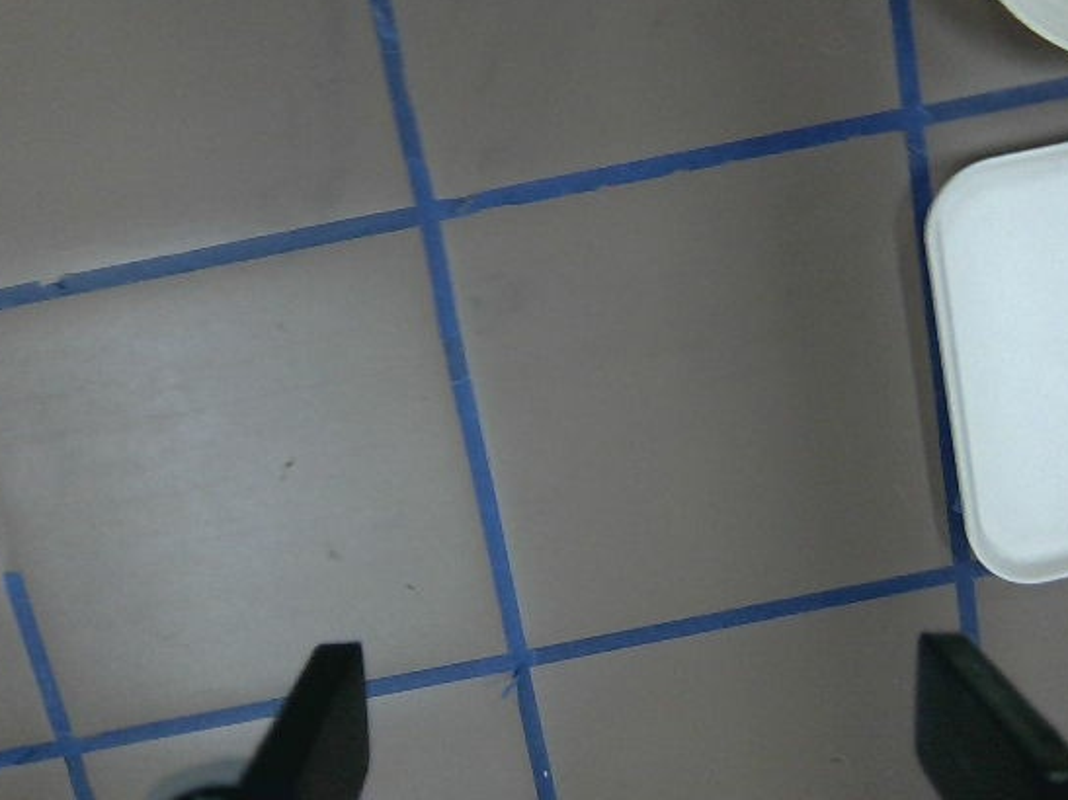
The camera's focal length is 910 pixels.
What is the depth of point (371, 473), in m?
0.462
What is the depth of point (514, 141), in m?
0.434
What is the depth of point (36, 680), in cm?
47.8
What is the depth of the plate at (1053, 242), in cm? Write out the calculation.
Real span ≈ 22.3 cm
Edge pixels: (1057, 147), (1057, 576)
Span in the image = 576 - 147 = 429 px
Depth = focal length * real span / span in the image = 910 * 22.3 / 429 = 47.3 cm
